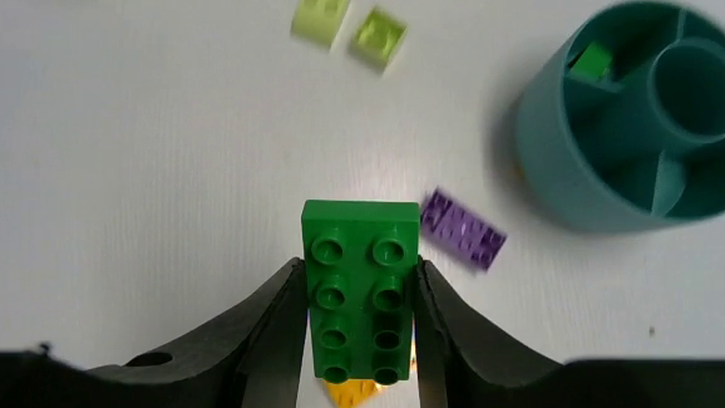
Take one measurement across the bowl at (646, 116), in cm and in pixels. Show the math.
True span: about 14.7 cm
Edges: (616, 4), (663, 227)
Span in the image = sqrt((663 - 616)^2 + (227 - 4)^2) = 228 px
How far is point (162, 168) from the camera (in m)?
0.347
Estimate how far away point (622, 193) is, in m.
0.324
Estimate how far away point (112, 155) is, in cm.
34.4
